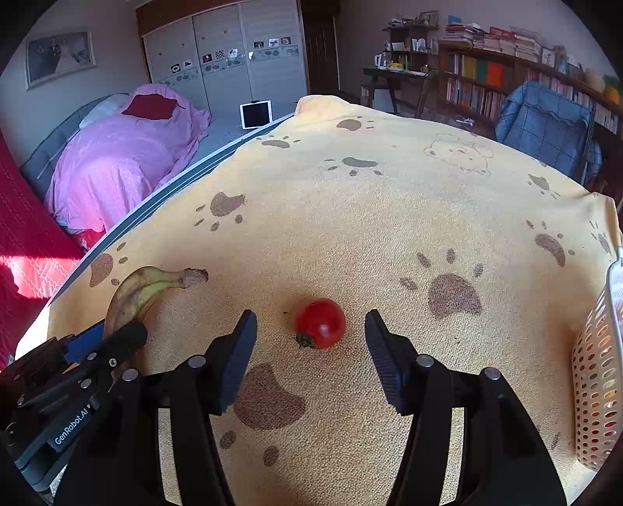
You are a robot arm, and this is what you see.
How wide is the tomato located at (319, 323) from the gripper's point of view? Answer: Looks like 2.8 centimeters.
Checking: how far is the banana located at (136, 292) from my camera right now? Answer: About 12.5 centimeters.
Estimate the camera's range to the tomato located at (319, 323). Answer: It's about 12.3 centimeters away.
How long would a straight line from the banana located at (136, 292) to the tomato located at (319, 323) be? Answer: It comes to 11.8 centimeters.
